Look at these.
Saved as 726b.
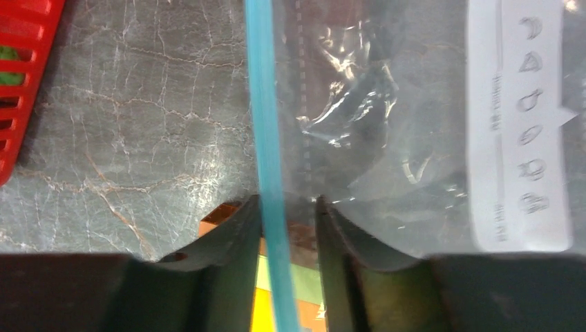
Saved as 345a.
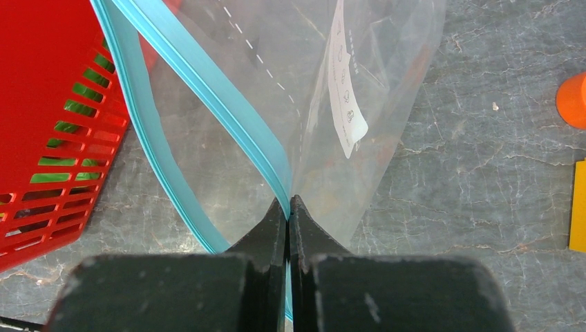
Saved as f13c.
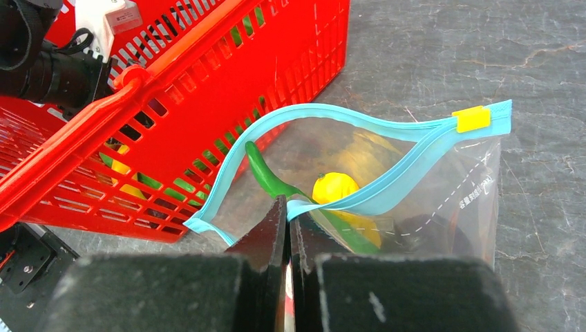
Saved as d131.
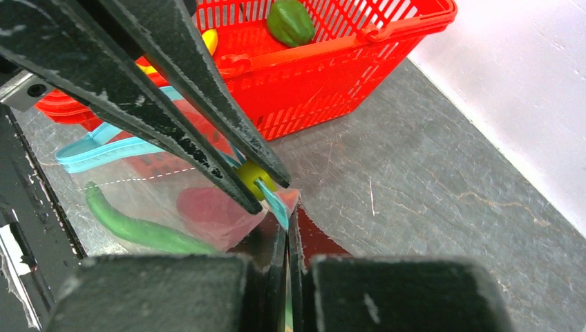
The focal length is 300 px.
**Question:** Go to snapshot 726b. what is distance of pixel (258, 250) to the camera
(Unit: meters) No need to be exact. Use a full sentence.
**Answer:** The image puts pixel (258, 250) at a depth of 0.12 m.

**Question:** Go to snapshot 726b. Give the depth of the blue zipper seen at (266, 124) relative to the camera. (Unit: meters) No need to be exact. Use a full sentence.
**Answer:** The distance between the camera and the blue zipper seen at (266, 124) comes out to 0.18 m.

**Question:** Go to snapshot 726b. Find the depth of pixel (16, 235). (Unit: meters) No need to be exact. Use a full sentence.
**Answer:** From the look of it, pixel (16, 235) is 0.21 m from the camera.

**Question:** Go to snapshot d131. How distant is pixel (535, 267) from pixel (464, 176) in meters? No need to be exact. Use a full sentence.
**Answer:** The 3D distance between pixel (464, 176) and pixel (535, 267) comes to 0.19 m.

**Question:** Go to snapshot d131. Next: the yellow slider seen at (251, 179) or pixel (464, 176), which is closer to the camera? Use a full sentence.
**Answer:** When the yellow slider seen at (251, 179) and pixel (464, 176) are compared by distance to the camera, the closer is the yellow slider seen at (251, 179).

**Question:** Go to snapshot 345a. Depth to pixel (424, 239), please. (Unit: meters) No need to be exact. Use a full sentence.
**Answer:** Relative to the camera, pixel (424, 239) sits at a depth of 0.32 m.

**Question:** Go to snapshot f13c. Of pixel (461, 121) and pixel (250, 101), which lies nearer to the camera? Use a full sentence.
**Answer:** When pixel (461, 121) and pixel (250, 101) are compared by distance to the camera, the closer is pixel (461, 121).

